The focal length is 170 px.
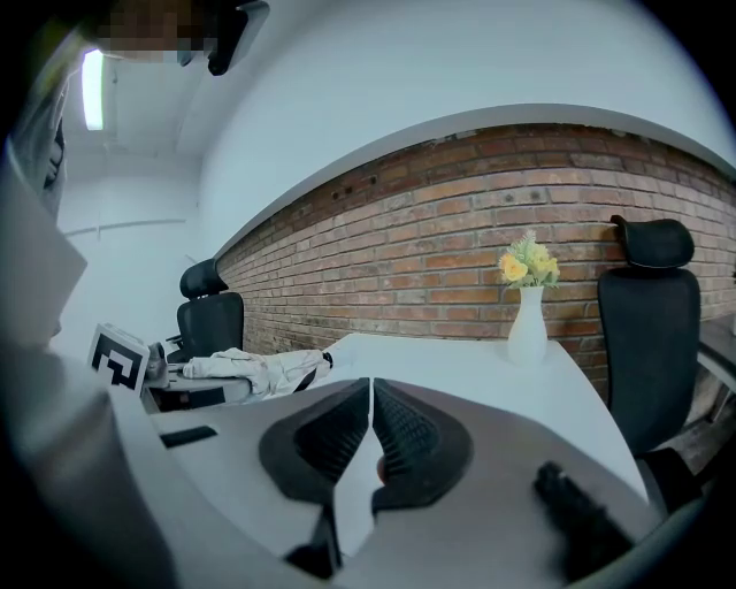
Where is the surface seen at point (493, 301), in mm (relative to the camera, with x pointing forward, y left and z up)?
(496, -400, -26)

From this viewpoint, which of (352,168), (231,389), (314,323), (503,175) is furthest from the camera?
(314,323)

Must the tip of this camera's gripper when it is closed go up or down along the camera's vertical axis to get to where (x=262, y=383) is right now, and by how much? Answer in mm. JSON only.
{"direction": "down", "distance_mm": 59}

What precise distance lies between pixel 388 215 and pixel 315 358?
1.856 ft

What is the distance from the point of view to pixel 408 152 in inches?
20.75

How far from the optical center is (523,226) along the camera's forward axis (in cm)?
40.7

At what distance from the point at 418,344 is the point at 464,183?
0.570m

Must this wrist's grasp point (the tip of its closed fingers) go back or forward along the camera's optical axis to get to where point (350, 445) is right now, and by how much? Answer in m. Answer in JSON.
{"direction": "back", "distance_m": 0.023}

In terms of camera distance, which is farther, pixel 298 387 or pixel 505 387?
pixel 505 387

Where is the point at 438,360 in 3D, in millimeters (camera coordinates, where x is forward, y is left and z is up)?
(478, -202, -198)

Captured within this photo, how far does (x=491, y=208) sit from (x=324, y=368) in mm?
614

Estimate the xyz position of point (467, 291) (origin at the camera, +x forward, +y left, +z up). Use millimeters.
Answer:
(534, -321, 7)

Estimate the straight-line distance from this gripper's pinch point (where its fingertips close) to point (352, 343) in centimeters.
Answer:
61.2

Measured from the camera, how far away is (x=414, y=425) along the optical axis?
0.068 m

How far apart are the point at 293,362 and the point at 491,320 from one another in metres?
0.585

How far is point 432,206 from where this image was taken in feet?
1.757

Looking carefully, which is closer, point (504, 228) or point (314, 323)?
point (504, 228)

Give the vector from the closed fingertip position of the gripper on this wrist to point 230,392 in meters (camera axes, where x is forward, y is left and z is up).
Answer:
(0.047, 0.154, -0.062)

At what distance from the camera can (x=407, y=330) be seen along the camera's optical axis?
2.198 feet

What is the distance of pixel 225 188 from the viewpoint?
1.067 meters

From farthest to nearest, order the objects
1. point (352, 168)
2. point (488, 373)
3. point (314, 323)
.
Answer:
point (314, 323)
point (352, 168)
point (488, 373)

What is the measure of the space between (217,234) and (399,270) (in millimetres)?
1724

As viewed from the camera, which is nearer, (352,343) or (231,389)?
(231,389)

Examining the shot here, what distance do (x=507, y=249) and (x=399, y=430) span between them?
1.928 ft

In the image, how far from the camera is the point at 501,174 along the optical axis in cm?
40.2

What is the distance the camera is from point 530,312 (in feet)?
1.093

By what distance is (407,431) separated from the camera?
7.1 cm
